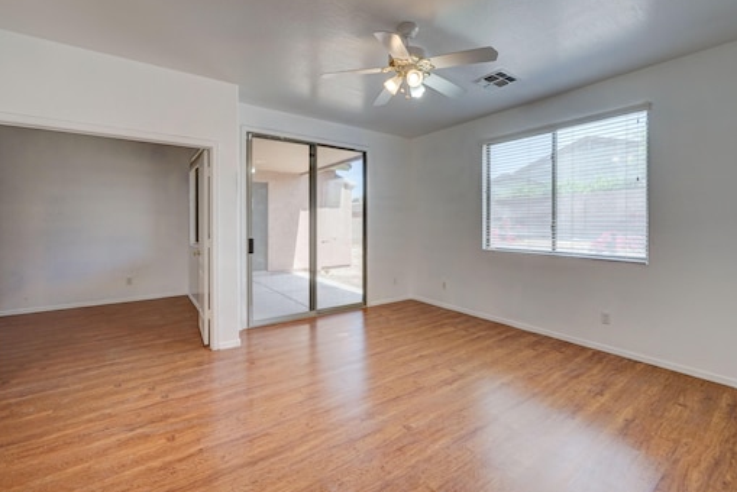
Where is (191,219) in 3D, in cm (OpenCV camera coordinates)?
(-271, -44, 536)

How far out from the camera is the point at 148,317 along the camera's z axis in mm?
4815

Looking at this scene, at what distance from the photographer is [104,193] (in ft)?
17.8

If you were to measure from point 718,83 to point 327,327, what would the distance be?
4.45 meters

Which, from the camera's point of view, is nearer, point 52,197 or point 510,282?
point 510,282

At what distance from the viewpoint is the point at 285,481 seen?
6.13 ft

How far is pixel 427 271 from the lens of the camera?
553 cm

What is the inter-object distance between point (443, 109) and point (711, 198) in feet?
8.86

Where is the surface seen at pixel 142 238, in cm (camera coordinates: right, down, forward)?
(-370, -16, 578)

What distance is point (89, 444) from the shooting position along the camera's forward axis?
217 centimetres

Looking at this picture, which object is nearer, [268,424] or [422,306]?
[268,424]

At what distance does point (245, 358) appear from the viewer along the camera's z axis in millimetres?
3421

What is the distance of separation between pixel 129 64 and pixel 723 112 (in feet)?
16.4

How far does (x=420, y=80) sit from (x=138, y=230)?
17.8 feet

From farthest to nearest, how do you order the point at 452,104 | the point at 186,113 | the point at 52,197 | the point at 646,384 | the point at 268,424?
the point at 52,197
the point at 452,104
the point at 186,113
the point at 646,384
the point at 268,424

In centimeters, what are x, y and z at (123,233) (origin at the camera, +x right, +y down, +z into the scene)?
(-390, -23, 563)

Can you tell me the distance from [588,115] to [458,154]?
70.3 inches

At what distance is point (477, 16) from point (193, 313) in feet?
16.3

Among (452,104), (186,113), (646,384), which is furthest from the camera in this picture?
(452,104)

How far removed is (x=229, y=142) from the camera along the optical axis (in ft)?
11.5

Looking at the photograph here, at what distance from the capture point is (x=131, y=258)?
5718 mm

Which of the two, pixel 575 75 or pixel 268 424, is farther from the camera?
pixel 575 75

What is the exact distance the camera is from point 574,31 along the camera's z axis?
232 centimetres
